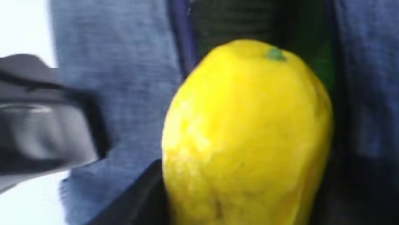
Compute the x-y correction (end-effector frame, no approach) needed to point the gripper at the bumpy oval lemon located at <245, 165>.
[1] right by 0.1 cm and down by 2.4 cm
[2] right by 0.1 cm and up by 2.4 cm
2
